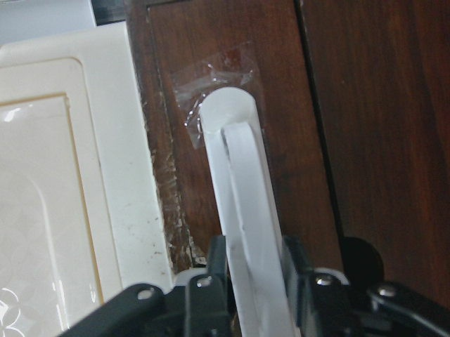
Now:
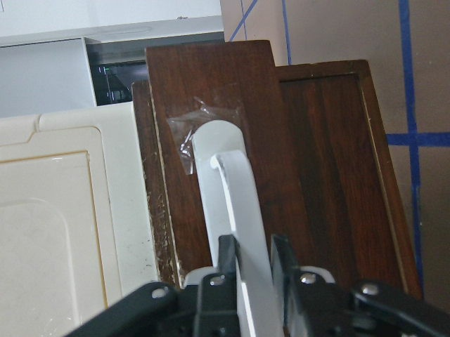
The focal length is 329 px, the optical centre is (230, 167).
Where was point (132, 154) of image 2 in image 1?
[128, 96]
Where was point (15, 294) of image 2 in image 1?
out of view
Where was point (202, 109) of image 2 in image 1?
moved
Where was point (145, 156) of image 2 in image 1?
[145, 99]
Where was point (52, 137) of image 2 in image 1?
[16, 76]
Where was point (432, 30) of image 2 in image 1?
out of view
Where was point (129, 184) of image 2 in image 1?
[126, 139]
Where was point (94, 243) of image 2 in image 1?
[82, 222]
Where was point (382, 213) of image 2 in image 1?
out of view
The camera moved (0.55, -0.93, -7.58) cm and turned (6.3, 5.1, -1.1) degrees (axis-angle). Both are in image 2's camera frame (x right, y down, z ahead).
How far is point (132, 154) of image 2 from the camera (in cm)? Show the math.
Same point in image 1: (128, 96)
Lens distortion: small
With the camera's turn undone = (128, 96) rotated by (-6.3, -5.1, 1.1) degrees = (98, 129)
Disparity in x = 98 − 132 = -34 px
Pixels from centre = 98 − 230 = -132 px
Depth = (focal length × move right − pixels from centre × move ahead) / disparity = (329 × 0.55 − (-132) × (-7.58)) / (-34) = (180.95 − 1000.56) / (-34) = -819.61 / (-34) = 24.1 cm
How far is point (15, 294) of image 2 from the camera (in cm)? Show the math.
Same point in image 1: out of view, so can't triangulate
Depth by eye ≈ 22.0 cm
